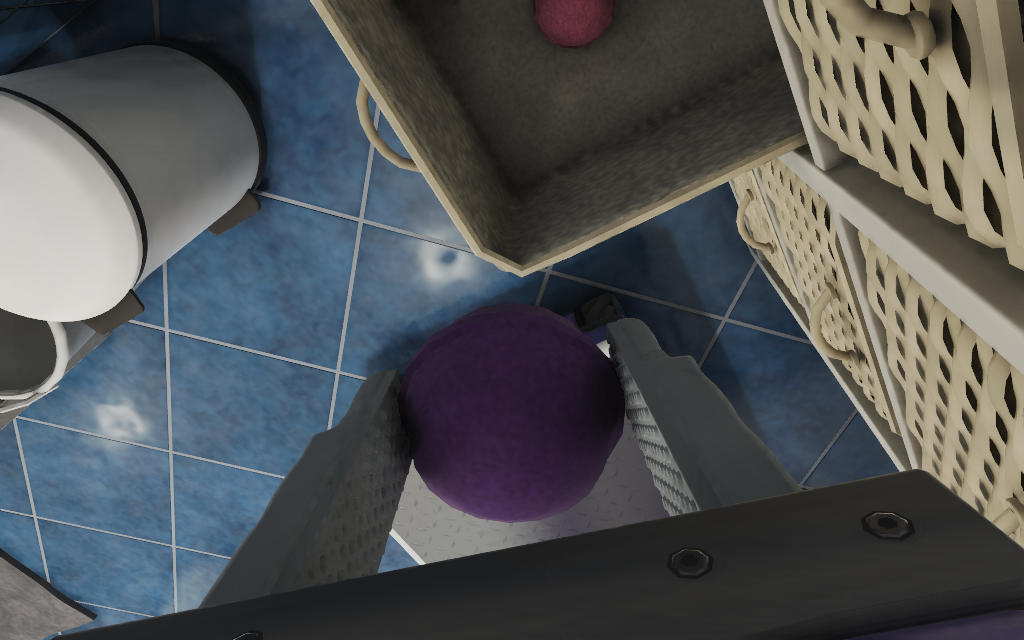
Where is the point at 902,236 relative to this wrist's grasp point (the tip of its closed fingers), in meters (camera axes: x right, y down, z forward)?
(0.176, -0.056, 0.086)

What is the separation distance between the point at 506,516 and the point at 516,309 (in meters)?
0.054

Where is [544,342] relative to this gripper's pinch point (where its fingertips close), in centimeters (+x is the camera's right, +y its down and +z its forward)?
(0.9, -1.3, -3.4)

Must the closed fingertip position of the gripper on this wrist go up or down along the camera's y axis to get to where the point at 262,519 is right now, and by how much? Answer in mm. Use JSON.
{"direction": "down", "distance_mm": 19}

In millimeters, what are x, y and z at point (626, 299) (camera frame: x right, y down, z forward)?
(184, -33, 970)

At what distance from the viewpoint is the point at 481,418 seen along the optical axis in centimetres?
14.2

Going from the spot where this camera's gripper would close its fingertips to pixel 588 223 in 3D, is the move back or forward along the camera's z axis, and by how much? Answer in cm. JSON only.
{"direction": "forward", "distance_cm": 24.6}

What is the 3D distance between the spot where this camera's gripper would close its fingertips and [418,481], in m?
0.802

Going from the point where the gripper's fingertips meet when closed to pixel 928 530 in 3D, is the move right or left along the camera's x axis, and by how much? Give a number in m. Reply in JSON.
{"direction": "right", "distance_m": 0.043}

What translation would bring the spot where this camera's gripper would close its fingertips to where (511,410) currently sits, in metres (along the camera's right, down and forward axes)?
(0.001, 0.002, -0.043)

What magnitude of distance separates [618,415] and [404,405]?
5.9 centimetres

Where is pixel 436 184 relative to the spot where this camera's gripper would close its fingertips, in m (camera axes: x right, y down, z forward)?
(-0.050, -0.109, 0.216)

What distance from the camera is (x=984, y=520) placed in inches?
2.39

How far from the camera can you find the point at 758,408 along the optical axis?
1070mm

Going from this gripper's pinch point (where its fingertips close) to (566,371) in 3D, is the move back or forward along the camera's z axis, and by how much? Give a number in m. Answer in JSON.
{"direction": "back", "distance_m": 0.036}

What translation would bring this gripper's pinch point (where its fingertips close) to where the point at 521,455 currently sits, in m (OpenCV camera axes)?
(0.003, 0.013, -0.044)

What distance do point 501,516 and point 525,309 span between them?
55mm

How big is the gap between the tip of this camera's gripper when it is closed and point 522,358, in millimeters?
39

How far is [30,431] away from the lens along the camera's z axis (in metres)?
1.189

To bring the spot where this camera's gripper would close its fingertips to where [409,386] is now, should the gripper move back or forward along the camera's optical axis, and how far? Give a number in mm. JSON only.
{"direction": "back", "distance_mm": 21}
